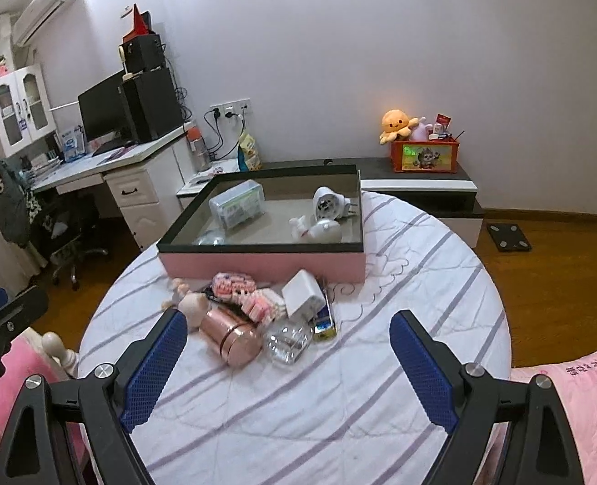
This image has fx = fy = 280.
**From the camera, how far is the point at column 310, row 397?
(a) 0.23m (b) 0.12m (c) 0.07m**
a

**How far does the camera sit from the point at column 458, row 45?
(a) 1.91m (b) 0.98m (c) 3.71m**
b

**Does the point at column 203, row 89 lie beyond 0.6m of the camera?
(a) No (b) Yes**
b

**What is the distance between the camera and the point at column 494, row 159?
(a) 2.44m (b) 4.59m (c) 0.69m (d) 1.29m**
d

